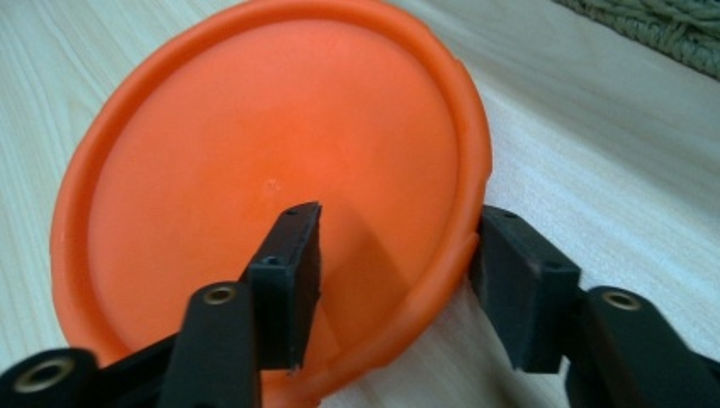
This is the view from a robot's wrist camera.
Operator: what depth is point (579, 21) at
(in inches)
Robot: 5.3
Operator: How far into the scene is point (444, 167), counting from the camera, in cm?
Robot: 9.9
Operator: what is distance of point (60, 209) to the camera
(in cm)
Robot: 13.6
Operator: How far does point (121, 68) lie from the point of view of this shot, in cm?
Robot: 19.2
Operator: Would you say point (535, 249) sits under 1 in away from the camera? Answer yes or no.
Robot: no
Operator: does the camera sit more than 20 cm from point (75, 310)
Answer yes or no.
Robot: no
